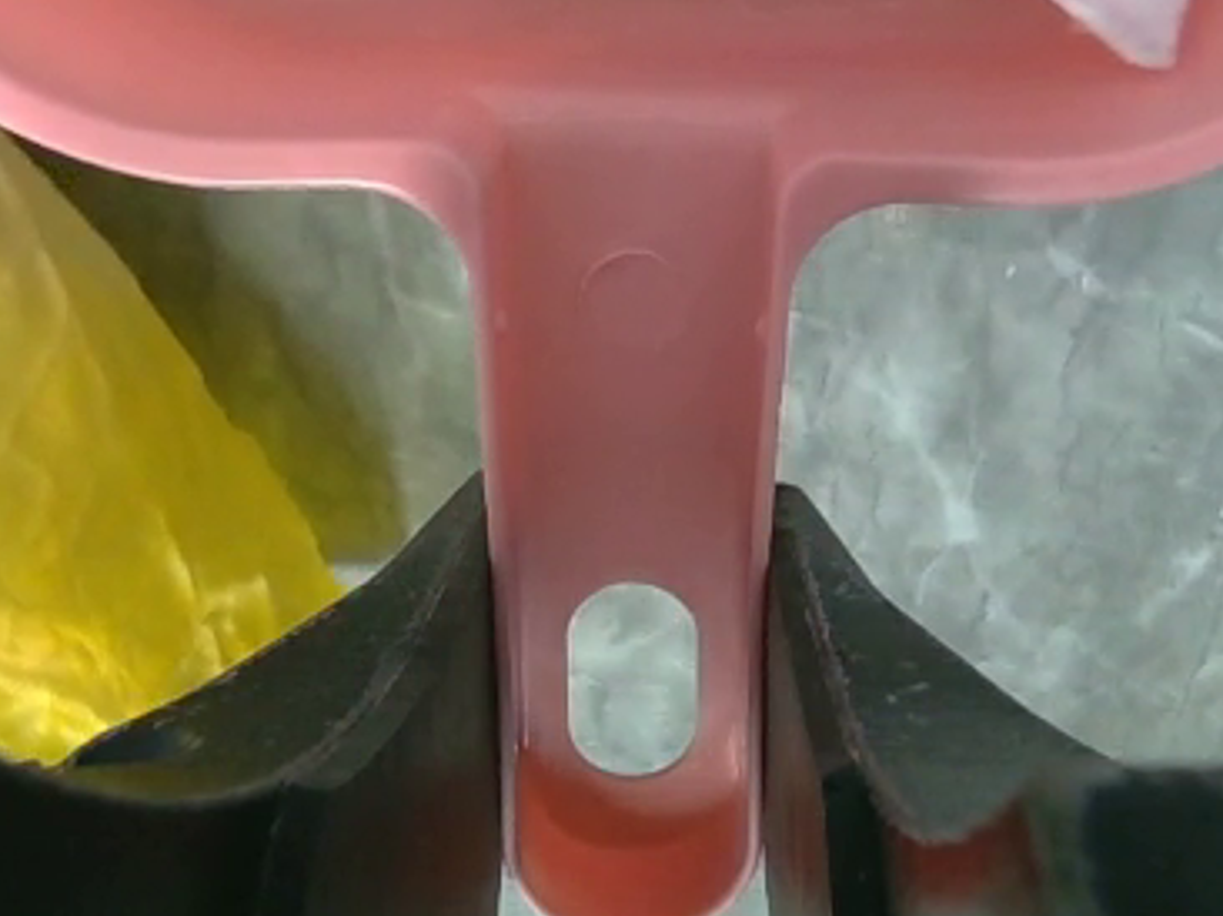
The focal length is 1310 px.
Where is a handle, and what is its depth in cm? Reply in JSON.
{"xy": [629, 275], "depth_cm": 11.1}
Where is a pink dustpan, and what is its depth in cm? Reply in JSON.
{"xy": [636, 135], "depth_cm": 10.7}
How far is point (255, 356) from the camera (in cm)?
20.2
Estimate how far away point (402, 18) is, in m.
0.121
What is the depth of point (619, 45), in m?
0.117
